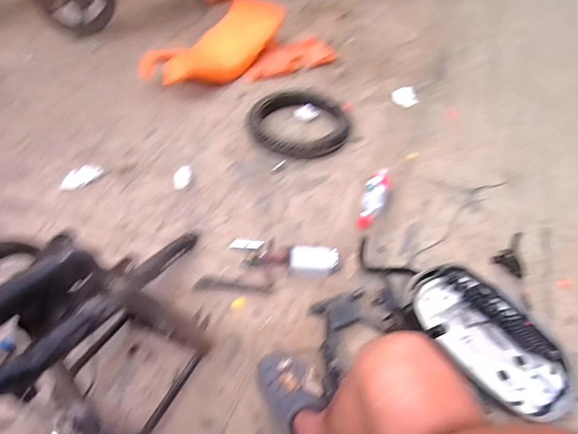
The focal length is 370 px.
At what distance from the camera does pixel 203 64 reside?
145.2cm

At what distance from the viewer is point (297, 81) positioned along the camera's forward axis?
1.562 metres

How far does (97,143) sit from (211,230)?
23.47 inches

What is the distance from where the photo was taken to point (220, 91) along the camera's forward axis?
1525mm

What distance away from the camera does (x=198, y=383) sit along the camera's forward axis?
2.508 feet

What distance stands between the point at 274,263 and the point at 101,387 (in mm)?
484

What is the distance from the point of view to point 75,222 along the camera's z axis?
3.399 ft

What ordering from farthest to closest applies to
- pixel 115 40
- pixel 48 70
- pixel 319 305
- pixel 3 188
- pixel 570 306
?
pixel 115 40, pixel 48 70, pixel 3 188, pixel 570 306, pixel 319 305

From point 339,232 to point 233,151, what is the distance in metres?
0.470

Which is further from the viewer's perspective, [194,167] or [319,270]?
[194,167]

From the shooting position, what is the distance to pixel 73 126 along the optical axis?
4.514 feet

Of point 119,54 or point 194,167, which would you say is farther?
point 119,54

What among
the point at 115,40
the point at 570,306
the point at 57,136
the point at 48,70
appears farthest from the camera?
the point at 115,40

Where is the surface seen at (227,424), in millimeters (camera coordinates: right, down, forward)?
(-124, 417, 717)

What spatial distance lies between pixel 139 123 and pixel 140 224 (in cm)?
49.9

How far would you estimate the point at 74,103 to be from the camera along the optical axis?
5.055ft

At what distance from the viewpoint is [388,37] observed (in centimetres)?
179.1

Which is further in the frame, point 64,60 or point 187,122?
point 64,60

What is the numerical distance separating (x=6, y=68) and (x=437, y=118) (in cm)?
194.1

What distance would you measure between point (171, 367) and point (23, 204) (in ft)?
2.433

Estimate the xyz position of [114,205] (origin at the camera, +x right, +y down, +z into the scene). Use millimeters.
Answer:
(-531, -34, 1094)

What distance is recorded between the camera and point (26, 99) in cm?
157.8

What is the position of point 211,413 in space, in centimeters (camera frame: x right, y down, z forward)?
(-16.0, 40.0, 72.6)
